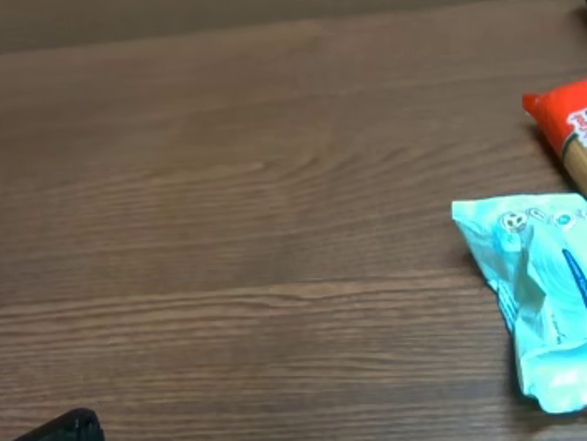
Query: So how far away from us is the point at [546, 49] in this picture? A rough figure will do.
Result: It's roughly 18 inches from the lens.
Query: Range to the point at [4, 228]? A rough figure will do.
Result: It's about 16 inches away.
Query: Need depth of the point at [70, 308] from the camera. A rough figure will do.
Result: I'd say 13 inches.
Query: Please tell me the depth of the point at [441, 230] as seen from the camera. A rough figure will do.
Result: I'd estimate 13 inches.
Query: Check whether the point at [288, 292] lies at a greater depth than the point at [39, 117].
Result: no
Query: How far is the point at [306, 100] from me, looking through this camera? A rough figure will do.
Result: Its depth is about 18 inches.
Query: Checking: how far is the point at [4, 228] from the point at [39, 117]? A rough figure will do.
Result: Around 6 inches, point to point.
